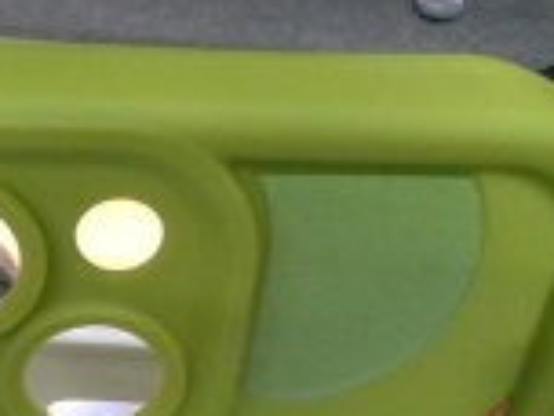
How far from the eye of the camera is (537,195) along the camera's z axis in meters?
0.08

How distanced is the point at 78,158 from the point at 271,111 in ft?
0.05

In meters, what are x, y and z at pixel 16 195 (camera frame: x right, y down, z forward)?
(-0.022, -0.001, 0.066)

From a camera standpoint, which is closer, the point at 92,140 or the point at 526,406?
the point at 92,140

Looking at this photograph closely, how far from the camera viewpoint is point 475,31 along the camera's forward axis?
55.56 inches

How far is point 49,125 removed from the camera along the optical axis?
0.06 metres

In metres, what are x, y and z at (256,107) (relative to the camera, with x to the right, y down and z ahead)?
(-0.002, -0.008, 0.068)

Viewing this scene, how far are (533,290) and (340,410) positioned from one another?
0.069ft

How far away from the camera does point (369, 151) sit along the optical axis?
0.07m

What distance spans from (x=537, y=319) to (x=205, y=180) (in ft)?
0.12

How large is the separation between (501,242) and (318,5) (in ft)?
4.40

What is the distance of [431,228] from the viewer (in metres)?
0.08

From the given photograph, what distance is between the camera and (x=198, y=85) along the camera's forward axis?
0.07 metres

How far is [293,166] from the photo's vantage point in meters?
0.07

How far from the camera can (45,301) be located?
0.229 ft

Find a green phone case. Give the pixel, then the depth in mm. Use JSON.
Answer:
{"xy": [213, 370], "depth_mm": 75}
